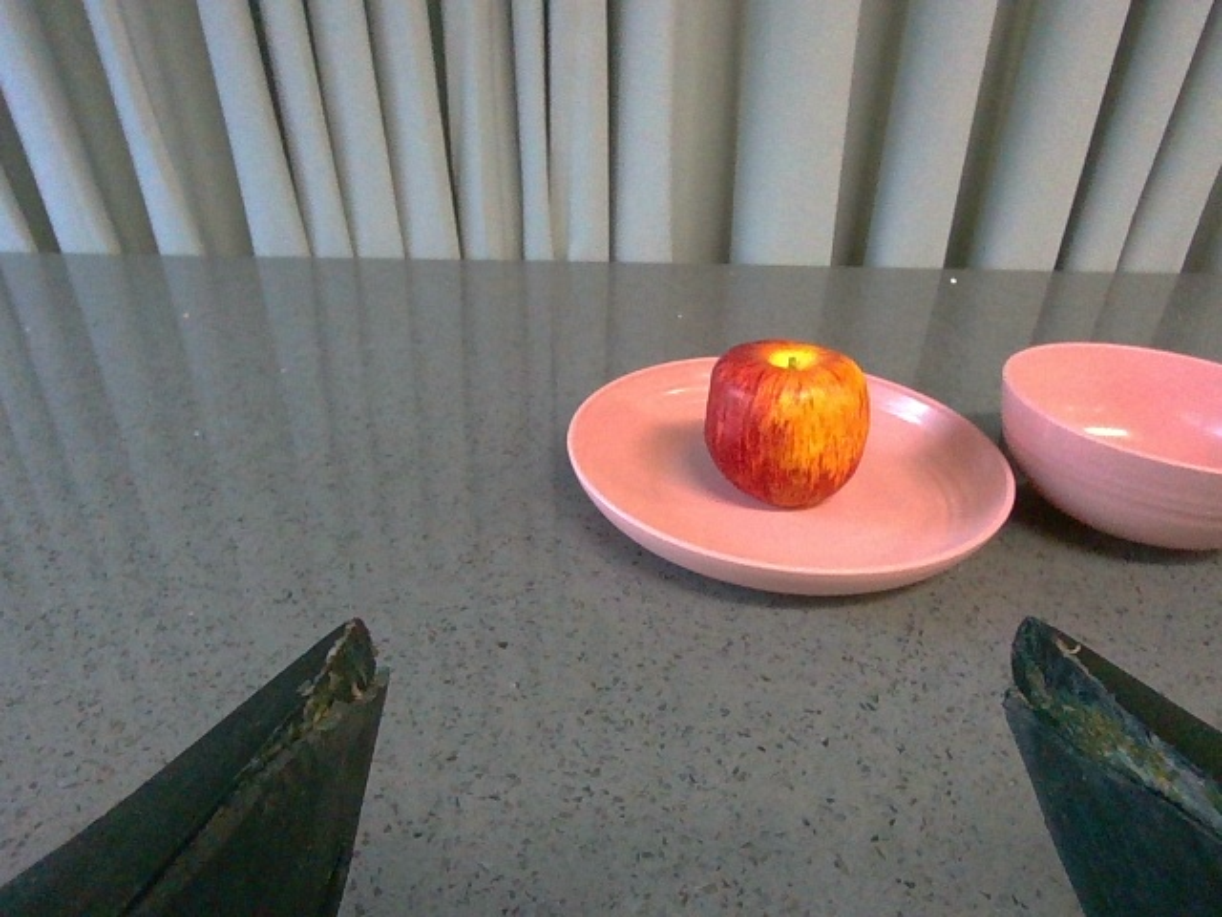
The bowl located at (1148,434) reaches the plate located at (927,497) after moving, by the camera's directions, 0.131 m left, 0.030 m down and 0.042 m back.
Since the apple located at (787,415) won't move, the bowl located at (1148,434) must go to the left in the image to meet it.
